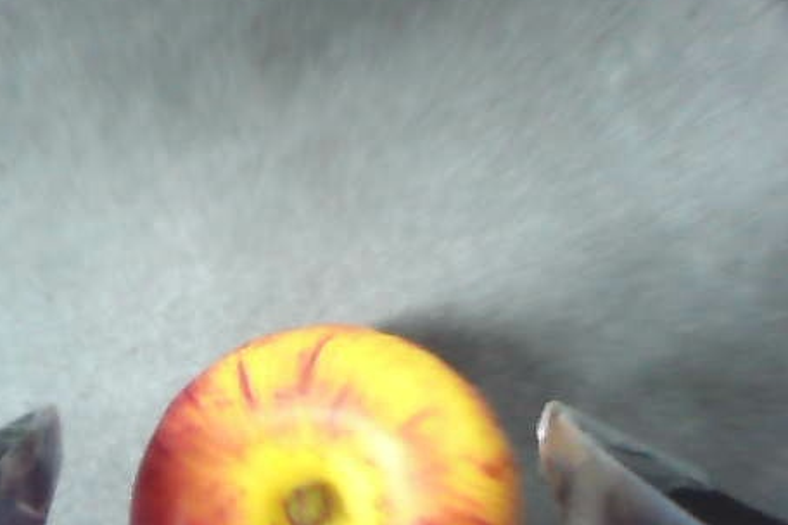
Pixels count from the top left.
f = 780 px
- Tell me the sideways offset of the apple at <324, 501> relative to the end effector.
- right 0.003 meters
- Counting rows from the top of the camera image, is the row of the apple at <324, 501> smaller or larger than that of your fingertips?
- larger
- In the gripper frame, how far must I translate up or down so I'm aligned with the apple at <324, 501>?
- down 0.004 meters
